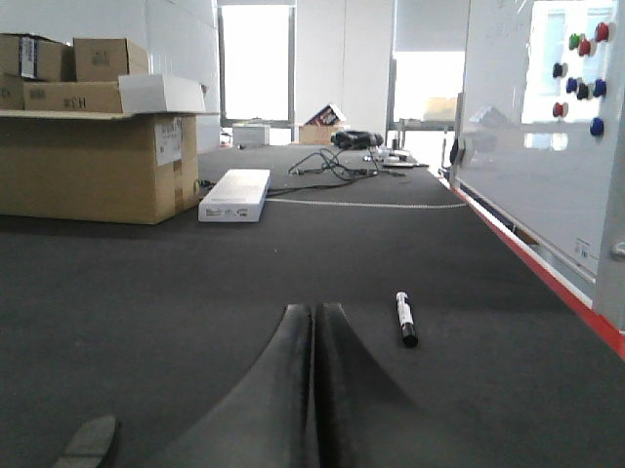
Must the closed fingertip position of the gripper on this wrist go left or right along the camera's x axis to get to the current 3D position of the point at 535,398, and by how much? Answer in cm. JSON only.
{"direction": "right", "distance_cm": 21.6}

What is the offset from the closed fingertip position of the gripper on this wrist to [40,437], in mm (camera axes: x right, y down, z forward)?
(-224, 151, 286)

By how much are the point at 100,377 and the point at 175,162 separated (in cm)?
74.2

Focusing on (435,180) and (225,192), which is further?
(435,180)

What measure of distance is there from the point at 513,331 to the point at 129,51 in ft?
3.193

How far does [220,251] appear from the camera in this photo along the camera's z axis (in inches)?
36.12

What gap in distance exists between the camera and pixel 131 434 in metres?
0.411

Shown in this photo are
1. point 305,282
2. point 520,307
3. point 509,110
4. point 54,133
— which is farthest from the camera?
point 509,110

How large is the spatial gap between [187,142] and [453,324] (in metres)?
0.851

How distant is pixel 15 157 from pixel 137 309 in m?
0.678

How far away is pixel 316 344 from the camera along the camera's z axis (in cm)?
11.0

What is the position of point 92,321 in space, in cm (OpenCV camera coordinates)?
(-27.6, 12.9, 61.8)

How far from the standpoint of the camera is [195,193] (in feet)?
4.253

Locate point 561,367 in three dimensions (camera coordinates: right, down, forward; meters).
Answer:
(0.270, 0.159, 0.526)

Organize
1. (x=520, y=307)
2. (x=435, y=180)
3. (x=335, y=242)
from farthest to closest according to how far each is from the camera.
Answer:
(x=435, y=180) > (x=335, y=242) > (x=520, y=307)

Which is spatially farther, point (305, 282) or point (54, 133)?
point (54, 133)

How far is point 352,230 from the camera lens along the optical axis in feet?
3.578

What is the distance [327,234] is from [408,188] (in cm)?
69.5

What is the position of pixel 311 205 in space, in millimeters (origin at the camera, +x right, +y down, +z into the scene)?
(1, -41, 1361)

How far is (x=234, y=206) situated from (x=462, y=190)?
0.874 m

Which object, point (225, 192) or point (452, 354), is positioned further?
point (225, 192)

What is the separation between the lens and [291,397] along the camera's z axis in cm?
7.7

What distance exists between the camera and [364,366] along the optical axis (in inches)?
3.44

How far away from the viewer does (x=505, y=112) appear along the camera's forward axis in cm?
119.7

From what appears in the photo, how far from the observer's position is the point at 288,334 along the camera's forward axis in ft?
0.335

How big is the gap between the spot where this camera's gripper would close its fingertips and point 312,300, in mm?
581

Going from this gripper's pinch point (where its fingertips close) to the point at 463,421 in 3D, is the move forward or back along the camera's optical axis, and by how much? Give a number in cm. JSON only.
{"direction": "forward", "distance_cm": 31.3}
